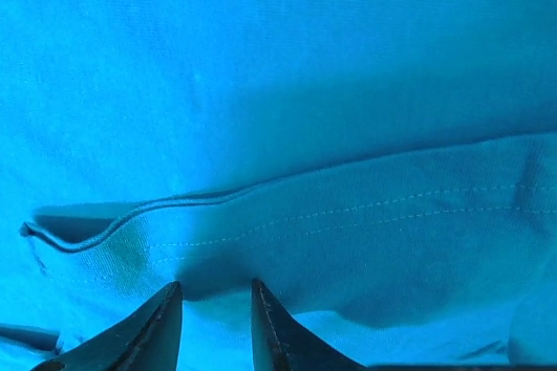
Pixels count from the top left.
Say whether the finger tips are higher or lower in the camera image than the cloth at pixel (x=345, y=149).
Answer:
lower
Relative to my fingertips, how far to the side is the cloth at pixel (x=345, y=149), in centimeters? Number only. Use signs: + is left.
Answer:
-3.7
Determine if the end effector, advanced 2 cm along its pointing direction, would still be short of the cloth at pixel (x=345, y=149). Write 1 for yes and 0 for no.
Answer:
0
